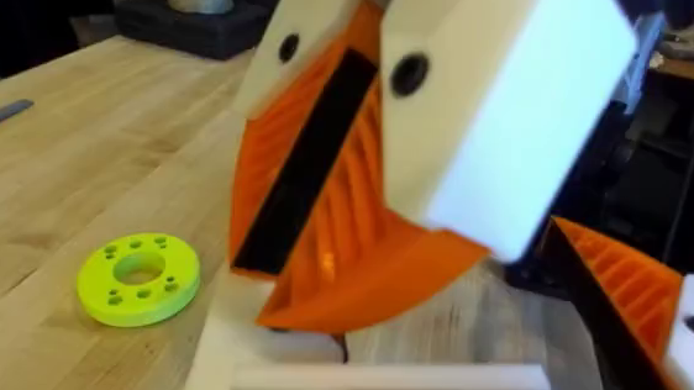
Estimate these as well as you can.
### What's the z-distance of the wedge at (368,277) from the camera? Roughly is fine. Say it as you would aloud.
one hundred twelve millimetres

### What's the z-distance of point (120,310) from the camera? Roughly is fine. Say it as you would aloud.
three hundred fifteen millimetres

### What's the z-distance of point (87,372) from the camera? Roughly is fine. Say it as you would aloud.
two hundred ninety-four millimetres

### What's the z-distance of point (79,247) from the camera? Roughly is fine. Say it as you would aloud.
three hundred eighty-seven millimetres

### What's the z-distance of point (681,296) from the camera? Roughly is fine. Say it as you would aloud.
ninety-six millimetres

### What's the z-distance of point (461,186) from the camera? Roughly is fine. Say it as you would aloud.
ninety-nine millimetres

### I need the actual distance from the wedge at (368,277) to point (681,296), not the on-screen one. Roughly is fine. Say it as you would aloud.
sixty-seven millimetres

